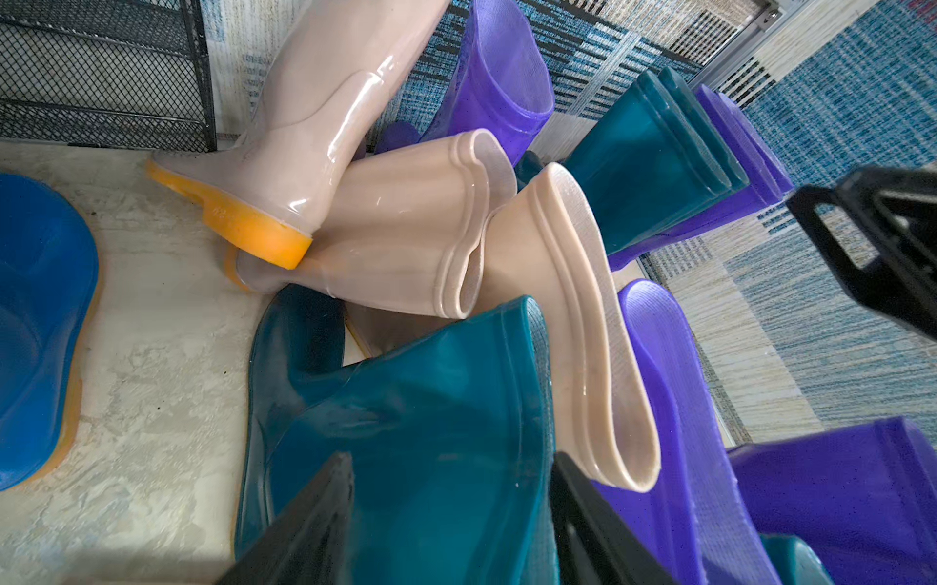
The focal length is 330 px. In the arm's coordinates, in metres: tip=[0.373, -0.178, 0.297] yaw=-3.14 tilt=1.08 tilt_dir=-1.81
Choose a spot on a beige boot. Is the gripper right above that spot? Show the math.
Beige boot: at (395, 252)
Spot straight below the gripper: (332, 490)
Error right in the image: about -0.004 m
Error up in the image: about 0.133 m
Image right, in the arm's axes = (cos(yaw), sin(yaw)) = (cos(-3.14), sin(-3.14)) = (-1.000, -0.002)
Image up, in the arm's axes = (-sin(yaw), cos(yaw)) = (0.002, -1.000)
Move = error right * image right + error up * image up = -0.004 * (-1.000, -0.002) + 0.133 * (0.002, -1.000) = (0.004, -0.133) m
Target = tip + move = (0.373, -0.178) + (0.004, -0.133) = (0.377, -0.311) m
Distance to move = sqrt(0.004^2 + (-0.133)^2) = 0.133 m
Lined up (within 0.02 m)? 0.133 >= 0.02, so no
